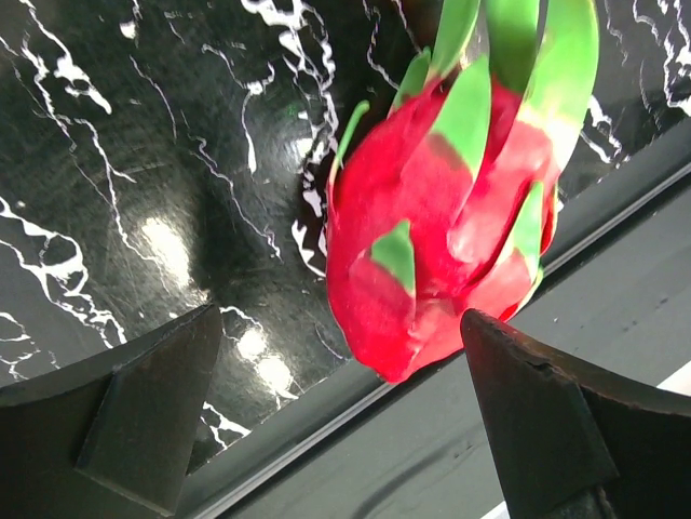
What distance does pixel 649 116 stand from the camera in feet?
0.82

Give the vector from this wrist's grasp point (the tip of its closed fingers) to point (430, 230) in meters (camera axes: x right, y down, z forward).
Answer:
(0.030, -0.030, -0.008)

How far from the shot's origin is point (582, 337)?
0.28 m

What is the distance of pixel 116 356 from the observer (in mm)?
95

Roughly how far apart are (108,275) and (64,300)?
0.079 feet

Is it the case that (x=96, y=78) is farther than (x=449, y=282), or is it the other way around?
(x=96, y=78)

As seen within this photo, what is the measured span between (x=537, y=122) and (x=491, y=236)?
0.04m

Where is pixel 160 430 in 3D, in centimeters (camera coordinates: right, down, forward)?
(-4.6, 4.1, 10.3)

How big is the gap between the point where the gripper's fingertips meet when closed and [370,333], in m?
0.02

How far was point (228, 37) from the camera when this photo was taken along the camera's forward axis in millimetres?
191

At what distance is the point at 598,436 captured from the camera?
2.75 inches

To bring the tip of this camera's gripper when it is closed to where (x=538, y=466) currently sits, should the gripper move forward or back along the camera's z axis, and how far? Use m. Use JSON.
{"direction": "back", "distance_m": 0.058}

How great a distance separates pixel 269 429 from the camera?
0.808 feet

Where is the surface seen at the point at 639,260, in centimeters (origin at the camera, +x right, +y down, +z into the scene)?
(19.1, -0.2, 27.1)

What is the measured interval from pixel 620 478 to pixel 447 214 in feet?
0.29

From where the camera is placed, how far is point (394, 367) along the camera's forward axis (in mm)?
171

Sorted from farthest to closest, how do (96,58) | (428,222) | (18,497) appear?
1. (96,58)
2. (428,222)
3. (18,497)

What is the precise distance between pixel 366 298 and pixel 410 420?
0.457 feet

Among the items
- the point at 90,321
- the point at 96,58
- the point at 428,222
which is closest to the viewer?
the point at 428,222

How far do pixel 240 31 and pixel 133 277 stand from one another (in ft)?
0.42

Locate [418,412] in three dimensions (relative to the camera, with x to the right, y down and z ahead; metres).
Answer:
(0.045, 0.093, 0.263)

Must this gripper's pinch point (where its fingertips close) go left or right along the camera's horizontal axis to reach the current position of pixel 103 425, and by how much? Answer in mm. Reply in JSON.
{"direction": "left", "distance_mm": 44}

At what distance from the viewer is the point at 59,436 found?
6.7 cm

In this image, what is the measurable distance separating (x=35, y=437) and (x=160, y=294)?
0.16 meters

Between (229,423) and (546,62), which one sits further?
(229,423)

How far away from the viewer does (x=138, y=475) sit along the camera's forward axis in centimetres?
9.3

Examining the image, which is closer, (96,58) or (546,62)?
(546,62)
